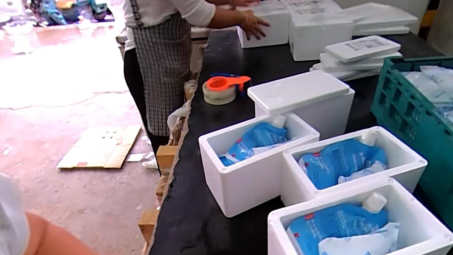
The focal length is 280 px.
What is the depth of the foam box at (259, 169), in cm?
61.6
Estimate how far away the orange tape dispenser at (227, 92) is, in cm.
98.8
